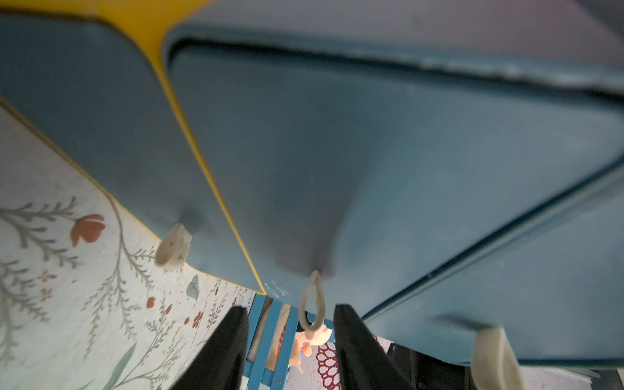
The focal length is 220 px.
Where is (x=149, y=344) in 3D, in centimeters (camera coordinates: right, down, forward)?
(-11.2, 10.9, 16.7)

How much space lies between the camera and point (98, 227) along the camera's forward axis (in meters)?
0.11

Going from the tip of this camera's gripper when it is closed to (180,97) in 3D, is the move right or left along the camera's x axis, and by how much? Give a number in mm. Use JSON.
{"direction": "left", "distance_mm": 25}

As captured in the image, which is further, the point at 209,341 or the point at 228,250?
the point at 228,250

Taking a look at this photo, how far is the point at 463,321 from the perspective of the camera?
0.305ft

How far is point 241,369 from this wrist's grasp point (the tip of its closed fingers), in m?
0.03

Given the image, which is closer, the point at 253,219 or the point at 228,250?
the point at 253,219

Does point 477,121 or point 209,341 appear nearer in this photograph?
point 477,121

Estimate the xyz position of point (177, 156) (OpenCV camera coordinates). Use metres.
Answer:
(-0.035, -0.010, 0.064)

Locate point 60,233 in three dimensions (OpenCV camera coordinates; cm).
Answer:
(-10.1, 1.6, 9.3)

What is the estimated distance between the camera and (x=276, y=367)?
1.251 feet

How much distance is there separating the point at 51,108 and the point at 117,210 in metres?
0.07

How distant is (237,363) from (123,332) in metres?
0.11

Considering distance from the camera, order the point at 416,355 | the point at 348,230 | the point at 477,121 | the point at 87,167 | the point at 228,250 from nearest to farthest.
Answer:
the point at 477,121 < the point at 348,230 < the point at 87,167 < the point at 228,250 < the point at 416,355

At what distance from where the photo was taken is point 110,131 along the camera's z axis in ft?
0.21

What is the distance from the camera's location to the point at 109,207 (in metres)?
0.11

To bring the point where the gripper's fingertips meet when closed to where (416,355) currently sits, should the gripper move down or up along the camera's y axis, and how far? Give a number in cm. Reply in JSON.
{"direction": "down", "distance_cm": 7.6}

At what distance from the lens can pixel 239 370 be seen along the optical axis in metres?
0.08

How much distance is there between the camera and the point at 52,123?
0.231 feet

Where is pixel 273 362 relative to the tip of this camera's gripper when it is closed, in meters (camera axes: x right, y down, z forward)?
(-0.040, 0.234, 0.293)

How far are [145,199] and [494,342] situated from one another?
15.6 centimetres

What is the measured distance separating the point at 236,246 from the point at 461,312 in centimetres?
10.0

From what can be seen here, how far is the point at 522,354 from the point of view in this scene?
10.2cm

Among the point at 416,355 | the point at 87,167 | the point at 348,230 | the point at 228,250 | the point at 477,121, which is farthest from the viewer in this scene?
the point at 416,355

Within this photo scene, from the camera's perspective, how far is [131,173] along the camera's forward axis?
8.2cm

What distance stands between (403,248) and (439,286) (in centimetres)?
2.4

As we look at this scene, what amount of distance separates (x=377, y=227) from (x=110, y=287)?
14.9cm
